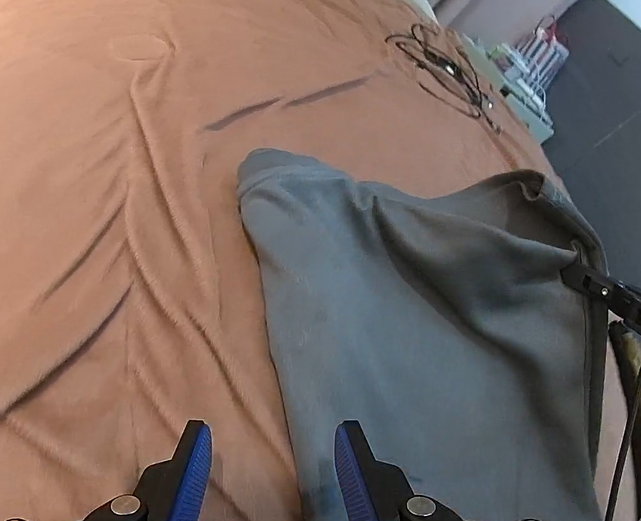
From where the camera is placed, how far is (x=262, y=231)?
0.207 m

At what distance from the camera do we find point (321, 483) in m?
0.147

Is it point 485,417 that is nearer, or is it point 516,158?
point 485,417

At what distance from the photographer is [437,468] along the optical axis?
185 mm

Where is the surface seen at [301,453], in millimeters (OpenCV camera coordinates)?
(-7, 82, 154)

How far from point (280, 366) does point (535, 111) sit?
1.617m

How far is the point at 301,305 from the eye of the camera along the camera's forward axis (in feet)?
0.626

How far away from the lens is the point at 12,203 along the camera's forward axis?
0.490 ft

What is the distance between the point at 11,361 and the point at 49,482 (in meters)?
0.051

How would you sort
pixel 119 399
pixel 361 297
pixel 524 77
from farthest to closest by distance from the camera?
pixel 524 77
pixel 361 297
pixel 119 399

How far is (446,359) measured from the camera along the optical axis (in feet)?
0.745

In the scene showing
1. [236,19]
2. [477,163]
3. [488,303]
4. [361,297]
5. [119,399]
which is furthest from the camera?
[477,163]

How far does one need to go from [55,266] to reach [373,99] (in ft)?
1.179

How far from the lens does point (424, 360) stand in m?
0.218

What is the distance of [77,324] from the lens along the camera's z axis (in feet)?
0.454

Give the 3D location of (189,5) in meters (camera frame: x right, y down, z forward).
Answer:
(-0.127, -0.286, 0.345)

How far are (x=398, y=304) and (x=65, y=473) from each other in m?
0.193

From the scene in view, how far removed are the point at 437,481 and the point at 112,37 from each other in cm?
39.8

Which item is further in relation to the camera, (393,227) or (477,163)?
(477,163)

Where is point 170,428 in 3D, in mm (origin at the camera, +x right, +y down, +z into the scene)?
(-59, 66, 138)

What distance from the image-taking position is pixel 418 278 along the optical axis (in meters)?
0.247

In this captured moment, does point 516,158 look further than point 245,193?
Yes

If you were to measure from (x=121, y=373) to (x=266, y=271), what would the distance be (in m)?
0.088
